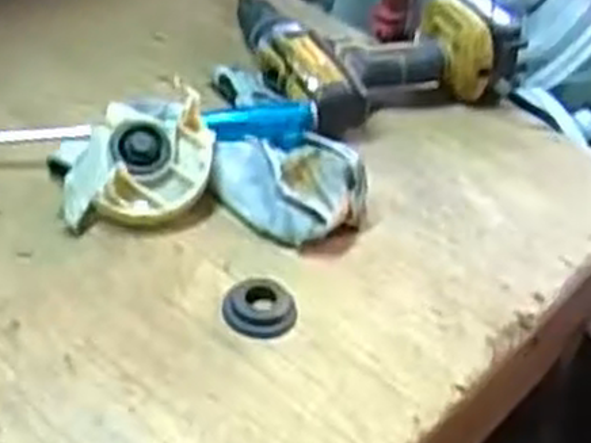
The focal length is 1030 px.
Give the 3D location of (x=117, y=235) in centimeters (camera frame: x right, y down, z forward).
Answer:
(-12.6, 0.9, 72.7)

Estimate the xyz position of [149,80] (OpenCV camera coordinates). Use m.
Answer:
(-0.126, -0.122, 0.888)

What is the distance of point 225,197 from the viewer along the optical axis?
758 millimetres

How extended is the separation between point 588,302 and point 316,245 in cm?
23.0

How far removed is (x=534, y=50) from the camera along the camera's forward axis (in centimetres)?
97.8

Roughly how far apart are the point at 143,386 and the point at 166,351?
31 millimetres

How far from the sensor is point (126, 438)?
1.988 feet

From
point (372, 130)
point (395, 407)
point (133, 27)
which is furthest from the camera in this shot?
point (133, 27)

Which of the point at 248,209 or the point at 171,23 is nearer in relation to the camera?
the point at 248,209

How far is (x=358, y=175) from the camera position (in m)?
0.740

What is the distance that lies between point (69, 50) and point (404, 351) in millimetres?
434

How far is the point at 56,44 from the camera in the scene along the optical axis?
36.30 inches

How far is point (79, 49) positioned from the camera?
916 millimetres

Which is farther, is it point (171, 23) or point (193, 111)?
point (171, 23)

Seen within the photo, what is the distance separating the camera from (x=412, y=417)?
25.04 inches

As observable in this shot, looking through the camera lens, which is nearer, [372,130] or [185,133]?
[185,133]

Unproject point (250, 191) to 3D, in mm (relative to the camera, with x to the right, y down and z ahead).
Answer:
(-33, -22, 754)

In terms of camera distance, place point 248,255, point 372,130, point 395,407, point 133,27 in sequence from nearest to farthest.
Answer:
point 395,407 < point 248,255 < point 372,130 < point 133,27

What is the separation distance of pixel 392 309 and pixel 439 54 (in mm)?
270

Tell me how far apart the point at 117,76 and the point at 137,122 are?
15.4 cm

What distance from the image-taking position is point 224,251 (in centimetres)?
72.4

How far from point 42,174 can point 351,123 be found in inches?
9.70

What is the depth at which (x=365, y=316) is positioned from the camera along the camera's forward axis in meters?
0.699
